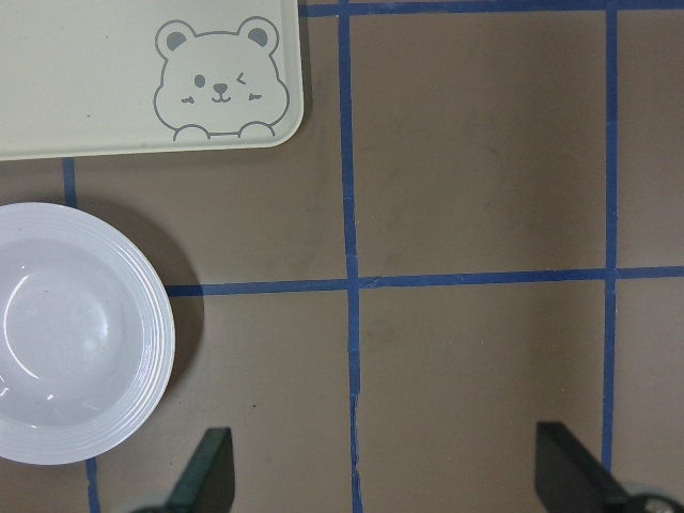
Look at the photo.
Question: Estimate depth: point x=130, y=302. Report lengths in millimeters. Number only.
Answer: 434

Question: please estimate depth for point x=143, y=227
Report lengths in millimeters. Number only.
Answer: 446

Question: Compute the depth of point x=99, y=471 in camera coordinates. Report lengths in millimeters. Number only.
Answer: 469

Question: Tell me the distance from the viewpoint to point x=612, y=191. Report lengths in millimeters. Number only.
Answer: 455

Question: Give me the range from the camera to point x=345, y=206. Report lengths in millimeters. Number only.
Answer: 450

